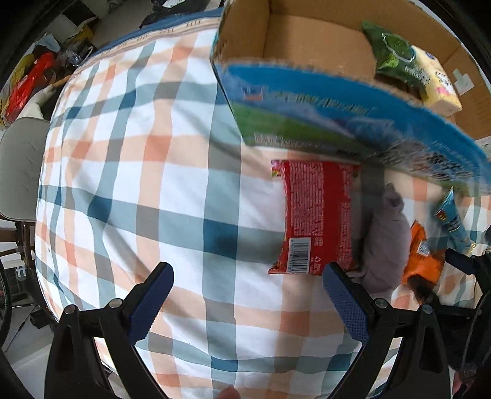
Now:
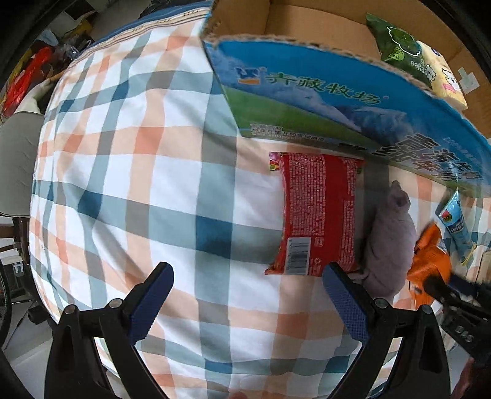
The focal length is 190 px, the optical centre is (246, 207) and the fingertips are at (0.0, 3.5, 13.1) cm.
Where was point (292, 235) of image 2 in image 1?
[294, 236]
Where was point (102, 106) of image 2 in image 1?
[109, 114]
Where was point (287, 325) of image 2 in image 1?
[290, 323]
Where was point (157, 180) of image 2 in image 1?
[166, 186]
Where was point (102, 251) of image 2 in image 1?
[112, 254]
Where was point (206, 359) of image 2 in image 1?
[213, 357]
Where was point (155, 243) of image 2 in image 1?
[165, 245]
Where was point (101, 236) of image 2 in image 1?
[111, 239]
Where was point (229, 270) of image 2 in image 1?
[235, 270]
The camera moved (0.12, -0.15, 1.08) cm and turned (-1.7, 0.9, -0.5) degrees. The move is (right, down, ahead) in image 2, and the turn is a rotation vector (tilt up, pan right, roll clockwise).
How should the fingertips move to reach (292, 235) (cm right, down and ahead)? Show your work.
In image 1: (294, 236)
Lens distortion: small
Corrected for the turn = (294, 236) rotated by (1.7, -0.9, 0.5) degrees = (290, 231)
Shift in y = 231 - 235 = -4 px, too small to triangulate
Estimated depth: about 13.1 cm
Right of the camera = (x - centre x) * depth / focal length = (292 - 246) * 13.1 / 190 = 3.2 cm
Down from the camera = (y - centre y) * depth / focal length = (235 - 207) * 13.1 / 190 = 1.9 cm
Offset = (right, down, depth) - fingertips = (3.2, 1.9, 13.1) - (0.0, 3.5, 13.1) = (3.2, -1.6, 0.0) cm
Would the fingertips close on that exact spot? maybe
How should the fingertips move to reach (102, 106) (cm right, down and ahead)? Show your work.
In image 1: (109, 114)
Lens distortion: too large to triangulate
Estimated depth: about 15.6 cm
Right of the camera: about -17.8 cm
Down from the camera: about -12.4 cm
Offset = (right, down, depth) - fingertips = (-17.8, -12.4, 15.6) - (0.0, 3.5, 13.1) = (-17.8, -15.9, 2.5) cm
Would the fingertips close on that exact spot? no
